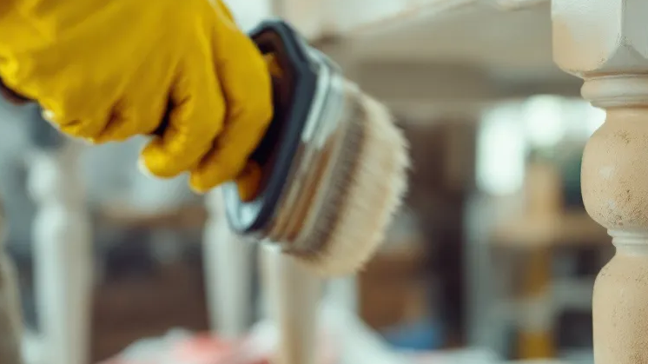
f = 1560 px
[request] Along whichever side is longest, how long is the metal ferrule of brush?
[reply] 93 mm
[request] From where this photo was taken, how far away is the metal ferrule of brush?
[reply] 689 mm
